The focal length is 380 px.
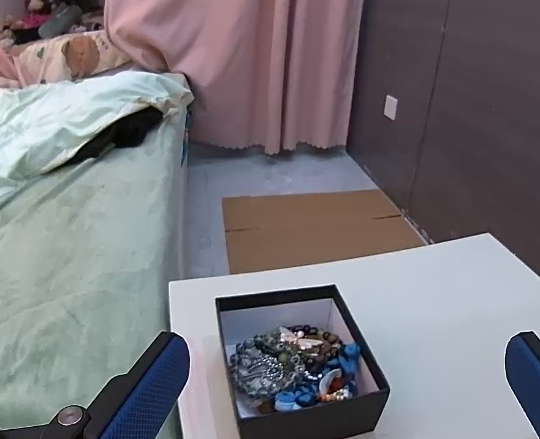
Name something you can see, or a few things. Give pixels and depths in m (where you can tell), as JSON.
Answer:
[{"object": "black box", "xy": [309, 417], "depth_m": 0.215}, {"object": "white bench", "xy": [465, 350], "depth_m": 0.309}, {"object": "bed", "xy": [18, 289]}]

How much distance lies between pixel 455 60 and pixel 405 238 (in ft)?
2.062

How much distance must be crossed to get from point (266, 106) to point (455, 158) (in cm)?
90.5

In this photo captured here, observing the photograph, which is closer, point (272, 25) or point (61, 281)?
point (61, 281)

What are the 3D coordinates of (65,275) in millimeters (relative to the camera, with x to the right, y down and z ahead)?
(-246, 63, 398)

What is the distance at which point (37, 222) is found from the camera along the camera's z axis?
0.495m

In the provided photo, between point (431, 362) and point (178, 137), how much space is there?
804 mm

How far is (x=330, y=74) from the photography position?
1.617 meters

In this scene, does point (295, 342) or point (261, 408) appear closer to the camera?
point (261, 408)

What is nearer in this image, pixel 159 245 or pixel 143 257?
pixel 143 257

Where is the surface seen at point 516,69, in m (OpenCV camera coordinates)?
(0.594, -0.385, 0.739)

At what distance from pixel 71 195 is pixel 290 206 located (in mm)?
960

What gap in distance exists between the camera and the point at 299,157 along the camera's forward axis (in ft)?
6.101

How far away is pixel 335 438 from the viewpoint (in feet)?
0.786

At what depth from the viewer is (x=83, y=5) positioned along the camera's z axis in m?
2.117

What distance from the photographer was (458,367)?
292 mm

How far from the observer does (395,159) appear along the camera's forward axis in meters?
1.429

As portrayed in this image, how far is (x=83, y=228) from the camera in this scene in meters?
0.487
